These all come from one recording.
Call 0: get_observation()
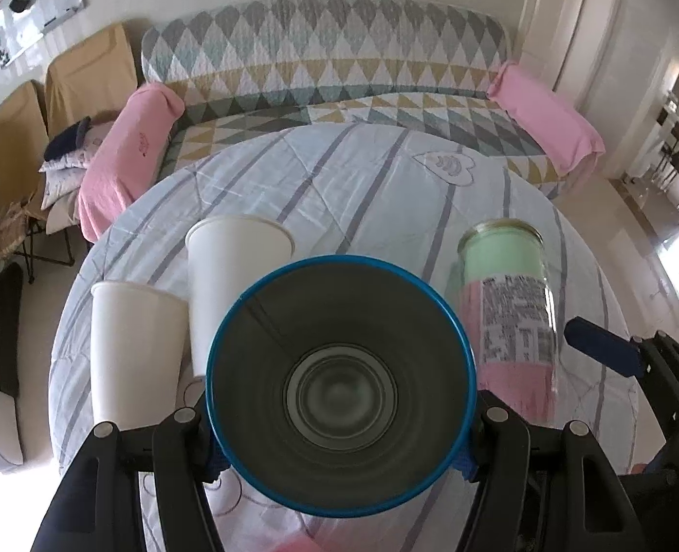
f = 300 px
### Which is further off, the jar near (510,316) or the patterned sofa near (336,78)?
The patterned sofa.

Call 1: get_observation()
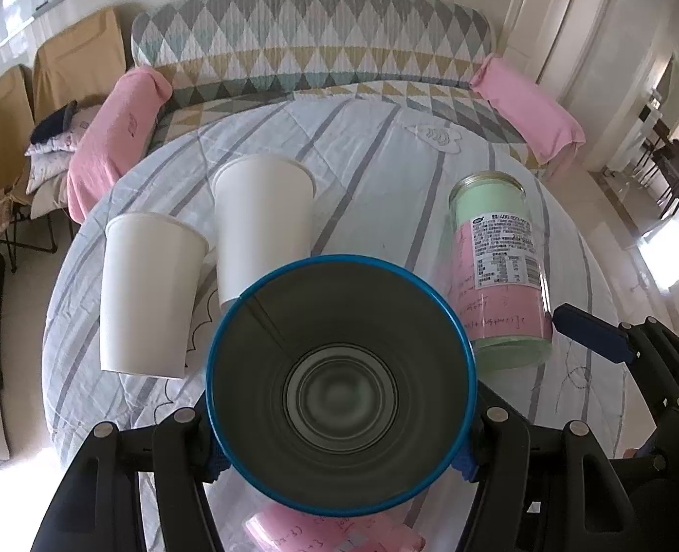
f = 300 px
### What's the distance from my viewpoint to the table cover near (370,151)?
That's 27.8 centimeters.

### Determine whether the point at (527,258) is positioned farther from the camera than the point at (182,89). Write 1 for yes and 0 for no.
0

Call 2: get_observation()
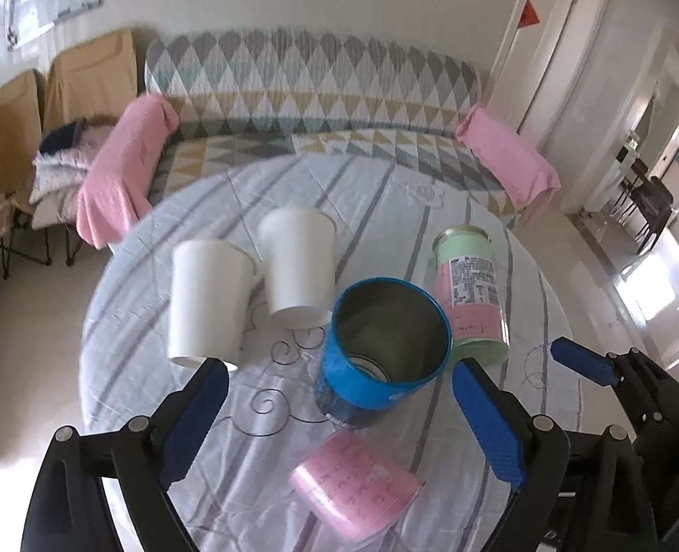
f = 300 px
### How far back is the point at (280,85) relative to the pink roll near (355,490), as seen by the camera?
About 87.4 centimeters.

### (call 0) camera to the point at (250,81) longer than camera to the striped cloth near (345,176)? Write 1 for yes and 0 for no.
1

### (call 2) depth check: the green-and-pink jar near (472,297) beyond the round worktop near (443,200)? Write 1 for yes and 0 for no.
0

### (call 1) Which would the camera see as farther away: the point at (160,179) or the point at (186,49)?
The point at (186,49) lies farther out.

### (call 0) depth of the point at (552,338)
About 13.4 centimeters from the camera.

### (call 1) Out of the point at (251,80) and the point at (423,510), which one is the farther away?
The point at (251,80) sits farther back.

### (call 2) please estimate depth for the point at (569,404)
Roughly 24.2 centimeters from the viewpoint.

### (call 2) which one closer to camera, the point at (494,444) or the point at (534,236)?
The point at (494,444), I think.

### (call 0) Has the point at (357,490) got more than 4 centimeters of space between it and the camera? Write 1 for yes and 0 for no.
1

